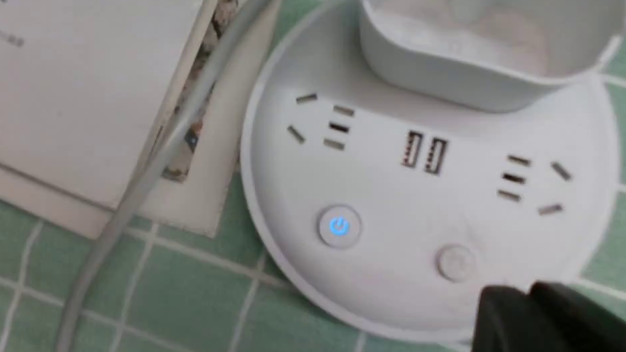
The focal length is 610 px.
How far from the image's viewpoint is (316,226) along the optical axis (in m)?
0.221

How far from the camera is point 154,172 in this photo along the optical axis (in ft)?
0.730

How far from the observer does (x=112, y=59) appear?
0.734ft

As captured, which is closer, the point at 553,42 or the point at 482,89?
the point at 482,89

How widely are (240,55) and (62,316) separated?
0.127 metres

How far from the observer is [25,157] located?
0.732 feet

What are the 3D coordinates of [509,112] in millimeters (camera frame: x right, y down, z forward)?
(70, -22, 217)

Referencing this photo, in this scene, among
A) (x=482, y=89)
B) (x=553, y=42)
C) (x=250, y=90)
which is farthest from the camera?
(x=250, y=90)

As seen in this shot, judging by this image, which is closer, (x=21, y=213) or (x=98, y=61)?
(x=98, y=61)

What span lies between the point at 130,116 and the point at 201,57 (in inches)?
1.62

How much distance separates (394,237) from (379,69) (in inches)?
2.37

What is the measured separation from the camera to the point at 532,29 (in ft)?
0.721

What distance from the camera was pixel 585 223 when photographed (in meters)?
0.216

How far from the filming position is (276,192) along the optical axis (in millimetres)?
224

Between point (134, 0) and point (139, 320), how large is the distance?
130mm

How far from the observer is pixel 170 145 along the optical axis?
0.224 m

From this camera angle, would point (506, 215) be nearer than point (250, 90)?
Yes

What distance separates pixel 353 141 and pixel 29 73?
123 mm

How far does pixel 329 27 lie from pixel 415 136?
2.02 inches

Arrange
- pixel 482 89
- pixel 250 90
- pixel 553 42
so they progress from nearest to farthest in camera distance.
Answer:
pixel 482 89
pixel 553 42
pixel 250 90

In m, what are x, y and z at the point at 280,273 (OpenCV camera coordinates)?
(-0.013, 0.041, 0.252)

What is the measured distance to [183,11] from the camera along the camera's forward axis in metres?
0.223

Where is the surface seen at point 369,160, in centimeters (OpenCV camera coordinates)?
(2.0, -0.5, 22.0)
